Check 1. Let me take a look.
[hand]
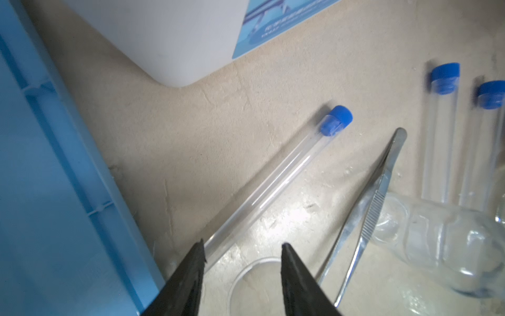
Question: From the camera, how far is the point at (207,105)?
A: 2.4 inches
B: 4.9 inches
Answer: B

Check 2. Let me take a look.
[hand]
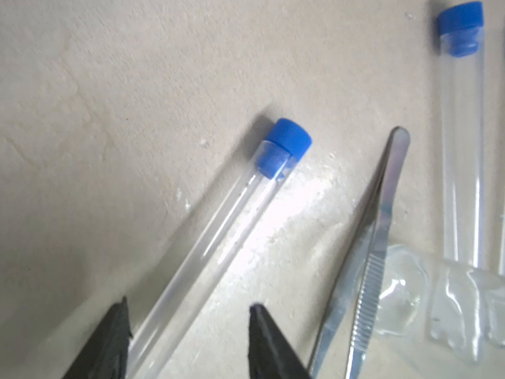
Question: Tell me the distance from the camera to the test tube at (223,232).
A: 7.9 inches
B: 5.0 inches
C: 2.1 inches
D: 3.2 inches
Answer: B

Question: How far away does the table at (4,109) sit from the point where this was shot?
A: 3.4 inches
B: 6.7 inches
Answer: A

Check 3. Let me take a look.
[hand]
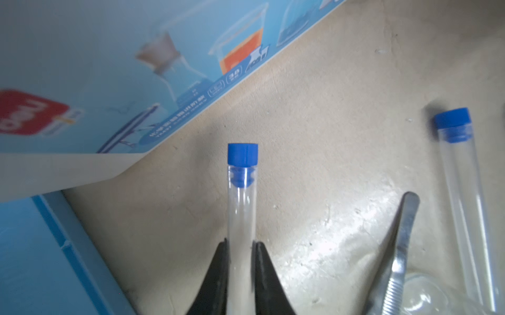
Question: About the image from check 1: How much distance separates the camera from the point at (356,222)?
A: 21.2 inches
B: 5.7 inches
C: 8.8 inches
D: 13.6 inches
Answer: B

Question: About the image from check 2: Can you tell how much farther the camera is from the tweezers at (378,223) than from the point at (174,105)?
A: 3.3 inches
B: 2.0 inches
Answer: B

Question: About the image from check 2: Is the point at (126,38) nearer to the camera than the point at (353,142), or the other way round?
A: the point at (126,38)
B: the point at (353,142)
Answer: A

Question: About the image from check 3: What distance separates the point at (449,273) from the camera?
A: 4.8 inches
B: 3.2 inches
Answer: A

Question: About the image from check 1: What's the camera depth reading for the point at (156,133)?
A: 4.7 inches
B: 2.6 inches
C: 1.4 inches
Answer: A

